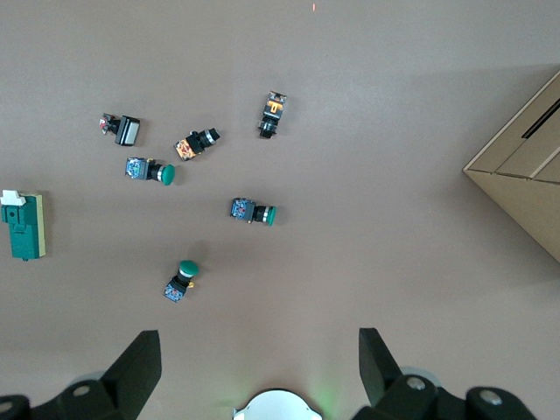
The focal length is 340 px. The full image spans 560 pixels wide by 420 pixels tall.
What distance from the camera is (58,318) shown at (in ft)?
2.26

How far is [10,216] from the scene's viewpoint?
59.5cm

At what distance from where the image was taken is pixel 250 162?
2.024 feet

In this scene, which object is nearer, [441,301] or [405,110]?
[405,110]

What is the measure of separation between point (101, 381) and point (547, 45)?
762 millimetres

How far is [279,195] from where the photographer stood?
62.9cm

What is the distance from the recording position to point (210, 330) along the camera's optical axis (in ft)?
2.26

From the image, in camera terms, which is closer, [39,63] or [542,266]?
[39,63]

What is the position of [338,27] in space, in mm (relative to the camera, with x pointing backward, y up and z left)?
(-569, 311, -95)

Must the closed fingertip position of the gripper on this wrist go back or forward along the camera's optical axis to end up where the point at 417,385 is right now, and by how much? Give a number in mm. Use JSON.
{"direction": "back", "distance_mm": 62}

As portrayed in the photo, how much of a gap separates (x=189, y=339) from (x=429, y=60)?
0.70 metres

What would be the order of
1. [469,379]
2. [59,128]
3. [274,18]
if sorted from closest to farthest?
1. [274,18]
2. [59,128]
3. [469,379]

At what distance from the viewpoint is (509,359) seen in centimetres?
69.1

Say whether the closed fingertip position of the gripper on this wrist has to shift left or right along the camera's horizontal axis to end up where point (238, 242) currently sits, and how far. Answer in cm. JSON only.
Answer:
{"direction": "left", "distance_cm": 7.3}

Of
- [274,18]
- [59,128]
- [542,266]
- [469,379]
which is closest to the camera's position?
[274,18]

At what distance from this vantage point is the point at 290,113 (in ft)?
1.96

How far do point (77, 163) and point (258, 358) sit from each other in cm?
52.0

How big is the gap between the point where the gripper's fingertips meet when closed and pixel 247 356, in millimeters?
591

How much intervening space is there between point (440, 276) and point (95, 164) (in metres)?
0.69

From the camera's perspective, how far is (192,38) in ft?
1.89

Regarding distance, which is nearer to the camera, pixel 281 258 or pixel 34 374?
pixel 281 258

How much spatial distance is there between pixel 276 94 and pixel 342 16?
0.17 metres

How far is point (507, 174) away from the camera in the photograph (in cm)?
49.3

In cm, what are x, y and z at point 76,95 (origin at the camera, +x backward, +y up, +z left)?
(-59.8, 20.6, 36.6)

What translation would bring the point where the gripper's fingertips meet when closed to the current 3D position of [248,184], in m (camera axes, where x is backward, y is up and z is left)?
(-0.462, 0.110, 0.050)

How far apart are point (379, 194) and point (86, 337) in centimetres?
66.0

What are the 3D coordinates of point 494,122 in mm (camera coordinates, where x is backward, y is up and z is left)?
(-595, 157, -377)
